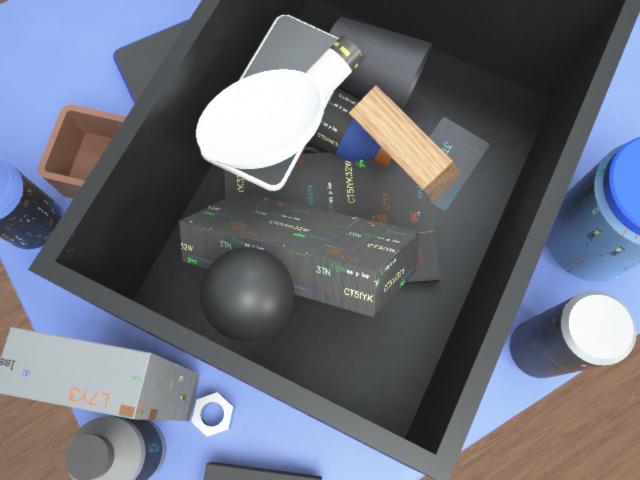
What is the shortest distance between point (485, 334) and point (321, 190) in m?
0.241

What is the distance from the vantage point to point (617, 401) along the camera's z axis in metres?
1.362

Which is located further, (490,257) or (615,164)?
(490,257)

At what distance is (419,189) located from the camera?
592 mm

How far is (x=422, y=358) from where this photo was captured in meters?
0.562

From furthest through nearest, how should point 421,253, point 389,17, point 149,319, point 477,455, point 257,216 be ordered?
point 477,455
point 389,17
point 421,253
point 257,216
point 149,319

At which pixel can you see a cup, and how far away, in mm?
[383, 60], 541 mm

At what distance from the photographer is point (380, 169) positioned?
23.52 inches

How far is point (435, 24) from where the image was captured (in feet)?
2.024

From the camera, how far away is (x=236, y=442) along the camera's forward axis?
54.4cm

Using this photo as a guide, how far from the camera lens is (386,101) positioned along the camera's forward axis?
0.501m

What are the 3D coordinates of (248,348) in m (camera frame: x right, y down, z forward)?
(-0.064, 0.098, 0.564)

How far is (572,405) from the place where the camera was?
136.0cm

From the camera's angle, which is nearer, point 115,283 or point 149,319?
point 149,319

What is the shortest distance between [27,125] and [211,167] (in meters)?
0.194

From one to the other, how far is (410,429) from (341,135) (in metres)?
0.262

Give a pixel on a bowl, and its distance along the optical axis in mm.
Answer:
(261, 119), 504 mm

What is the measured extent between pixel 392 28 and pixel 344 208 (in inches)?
8.26

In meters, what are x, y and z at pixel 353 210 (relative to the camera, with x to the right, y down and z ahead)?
(0.031, -0.028, 0.586)
